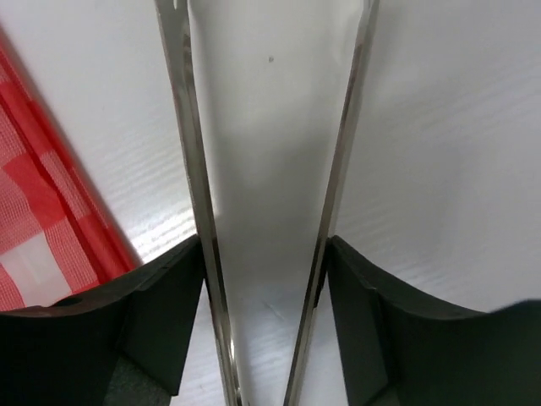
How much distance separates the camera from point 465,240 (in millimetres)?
148

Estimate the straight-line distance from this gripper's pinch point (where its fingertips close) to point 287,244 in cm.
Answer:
1.1

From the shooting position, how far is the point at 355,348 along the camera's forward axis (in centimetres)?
9.2

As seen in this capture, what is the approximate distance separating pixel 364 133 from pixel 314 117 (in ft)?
0.074

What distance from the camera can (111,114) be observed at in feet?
0.481

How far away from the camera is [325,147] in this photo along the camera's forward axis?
5.71 inches

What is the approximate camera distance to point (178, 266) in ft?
0.356

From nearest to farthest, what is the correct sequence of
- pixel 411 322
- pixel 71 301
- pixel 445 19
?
pixel 411 322, pixel 71 301, pixel 445 19

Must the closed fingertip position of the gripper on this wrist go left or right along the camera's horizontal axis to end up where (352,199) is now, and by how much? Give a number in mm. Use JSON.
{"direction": "right", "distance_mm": 39}

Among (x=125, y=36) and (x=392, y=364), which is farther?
(x=125, y=36)

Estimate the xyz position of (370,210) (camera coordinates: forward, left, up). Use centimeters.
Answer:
(14.8, -4.1, -0.4)

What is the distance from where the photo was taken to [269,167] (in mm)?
147

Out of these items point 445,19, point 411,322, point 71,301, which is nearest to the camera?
point 411,322

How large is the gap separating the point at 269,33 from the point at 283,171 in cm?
5.9

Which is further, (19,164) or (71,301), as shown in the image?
(19,164)

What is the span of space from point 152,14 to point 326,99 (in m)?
0.083

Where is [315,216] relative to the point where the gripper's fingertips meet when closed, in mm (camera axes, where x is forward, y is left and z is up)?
(0, -23, 12)

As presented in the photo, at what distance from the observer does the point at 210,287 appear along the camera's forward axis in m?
0.154

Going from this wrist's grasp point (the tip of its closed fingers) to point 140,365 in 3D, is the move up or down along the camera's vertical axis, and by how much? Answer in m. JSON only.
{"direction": "down", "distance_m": 0.021}

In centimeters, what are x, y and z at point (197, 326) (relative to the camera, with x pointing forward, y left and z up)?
(15.8, 3.9, -6.0)

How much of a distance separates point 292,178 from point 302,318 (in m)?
0.066

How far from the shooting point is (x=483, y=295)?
15.1 cm

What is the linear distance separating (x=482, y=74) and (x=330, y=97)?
0.064 metres

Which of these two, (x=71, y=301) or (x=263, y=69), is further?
(x=263, y=69)

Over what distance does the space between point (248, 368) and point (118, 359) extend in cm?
10.5

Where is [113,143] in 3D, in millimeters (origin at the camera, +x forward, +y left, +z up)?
(148, 74, 26)

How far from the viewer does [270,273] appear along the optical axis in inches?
6.05
